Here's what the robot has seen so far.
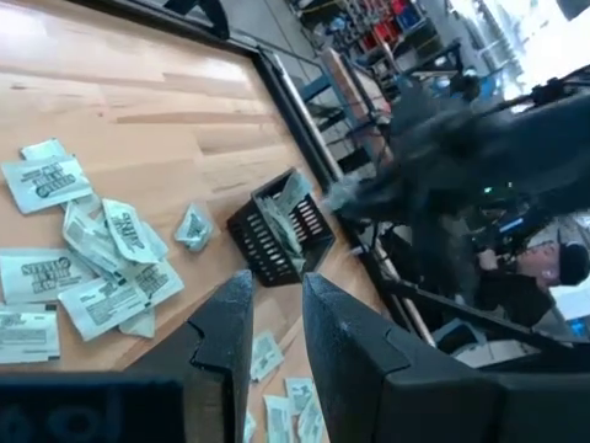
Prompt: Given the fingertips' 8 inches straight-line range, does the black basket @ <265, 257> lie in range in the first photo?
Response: No.

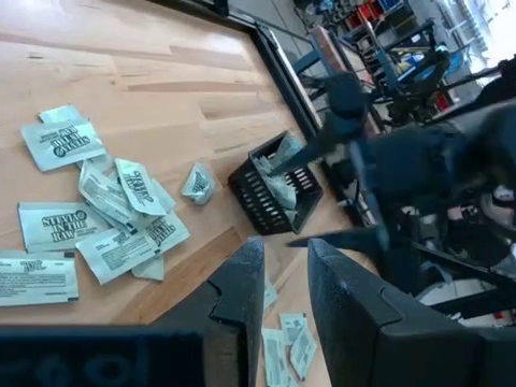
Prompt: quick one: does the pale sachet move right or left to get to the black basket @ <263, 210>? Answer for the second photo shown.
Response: Right.

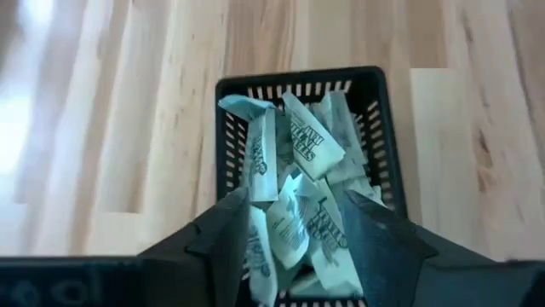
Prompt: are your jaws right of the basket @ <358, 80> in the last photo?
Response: No.

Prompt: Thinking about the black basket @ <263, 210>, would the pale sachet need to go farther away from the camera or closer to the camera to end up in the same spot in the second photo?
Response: Farther.

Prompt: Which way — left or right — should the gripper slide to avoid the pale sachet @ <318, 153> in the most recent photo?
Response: Left.

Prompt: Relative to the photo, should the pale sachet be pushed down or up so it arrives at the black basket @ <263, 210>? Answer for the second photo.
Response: Up.

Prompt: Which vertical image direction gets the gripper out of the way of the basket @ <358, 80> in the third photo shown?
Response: Down.

